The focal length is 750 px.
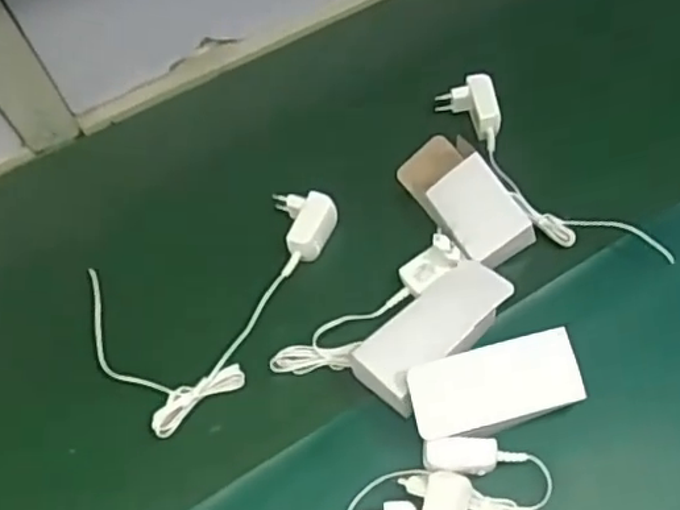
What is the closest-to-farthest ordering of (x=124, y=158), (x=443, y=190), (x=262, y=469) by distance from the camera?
(x=262, y=469) < (x=443, y=190) < (x=124, y=158)

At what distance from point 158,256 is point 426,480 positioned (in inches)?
15.79

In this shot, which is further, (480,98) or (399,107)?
(399,107)

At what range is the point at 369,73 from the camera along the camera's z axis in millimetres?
877

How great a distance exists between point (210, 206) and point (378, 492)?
15.65 inches

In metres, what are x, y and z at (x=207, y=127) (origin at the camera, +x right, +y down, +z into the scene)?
(-0.143, -0.140, 0.870)

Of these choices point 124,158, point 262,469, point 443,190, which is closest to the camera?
point 262,469

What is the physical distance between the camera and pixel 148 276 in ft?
2.721

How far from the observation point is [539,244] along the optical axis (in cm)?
72.4

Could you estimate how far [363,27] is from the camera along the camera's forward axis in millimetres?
874

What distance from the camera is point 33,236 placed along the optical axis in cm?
79.3

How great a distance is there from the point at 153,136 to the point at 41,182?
0.120 m

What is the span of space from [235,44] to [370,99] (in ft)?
0.525

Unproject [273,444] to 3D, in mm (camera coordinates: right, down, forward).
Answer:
(-58, 169, 677)

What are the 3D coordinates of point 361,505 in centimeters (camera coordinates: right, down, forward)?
(1.8, 20.2, 60.0)

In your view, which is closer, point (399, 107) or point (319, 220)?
point (319, 220)

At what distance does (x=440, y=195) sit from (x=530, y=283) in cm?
12.8

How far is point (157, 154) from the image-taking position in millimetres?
848

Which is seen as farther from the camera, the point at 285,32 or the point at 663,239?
the point at 285,32

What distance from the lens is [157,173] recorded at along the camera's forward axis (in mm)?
845

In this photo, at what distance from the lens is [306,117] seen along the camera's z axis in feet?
2.880

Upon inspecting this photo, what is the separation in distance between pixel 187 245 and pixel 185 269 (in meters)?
0.026

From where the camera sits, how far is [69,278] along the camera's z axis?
30.79 inches
